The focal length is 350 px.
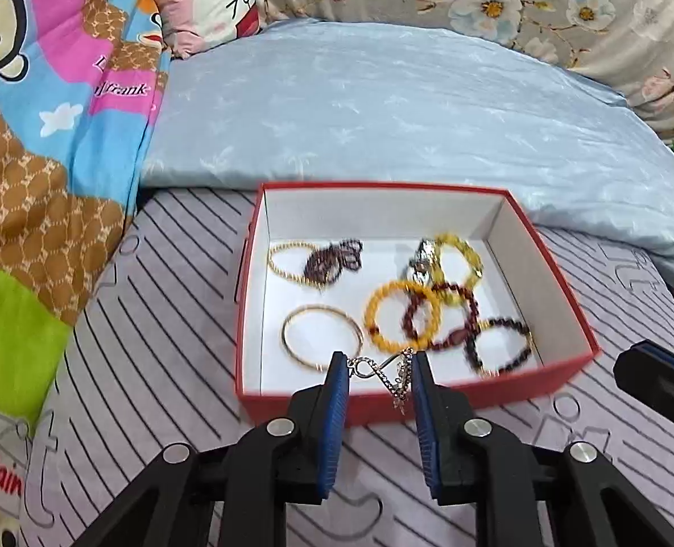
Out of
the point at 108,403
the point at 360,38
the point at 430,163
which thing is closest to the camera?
the point at 108,403

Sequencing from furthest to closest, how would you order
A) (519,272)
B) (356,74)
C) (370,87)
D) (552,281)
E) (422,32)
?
(422,32) > (356,74) > (370,87) > (519,272) > (552,281)

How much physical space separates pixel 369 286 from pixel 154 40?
614mm

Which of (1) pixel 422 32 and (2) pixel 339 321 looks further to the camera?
(1) pixel 422 32

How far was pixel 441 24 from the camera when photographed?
814 mm

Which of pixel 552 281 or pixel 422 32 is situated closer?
pixel 552 281

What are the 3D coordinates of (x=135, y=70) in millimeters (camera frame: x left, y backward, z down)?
(332, -421, -316)

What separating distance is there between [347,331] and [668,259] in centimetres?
52.0

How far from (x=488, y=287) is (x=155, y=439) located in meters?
0.299

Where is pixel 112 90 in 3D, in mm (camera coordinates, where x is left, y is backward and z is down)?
(337, -382, -261)

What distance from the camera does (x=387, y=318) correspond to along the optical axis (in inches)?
10.68

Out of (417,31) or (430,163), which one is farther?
(417,31)

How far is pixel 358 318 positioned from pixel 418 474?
4.98 inches

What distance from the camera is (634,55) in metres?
0.627

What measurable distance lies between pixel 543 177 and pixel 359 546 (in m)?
0.434

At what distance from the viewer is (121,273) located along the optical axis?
0.941 ft

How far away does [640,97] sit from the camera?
0.718m

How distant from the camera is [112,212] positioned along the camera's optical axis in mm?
318

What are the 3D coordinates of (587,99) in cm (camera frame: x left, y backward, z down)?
(-71.4, -73.1, -51.5)

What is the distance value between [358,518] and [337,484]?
0.026m

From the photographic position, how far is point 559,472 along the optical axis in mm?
59

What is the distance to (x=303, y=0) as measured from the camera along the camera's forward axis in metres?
0.791

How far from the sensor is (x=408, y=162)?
1.204ft
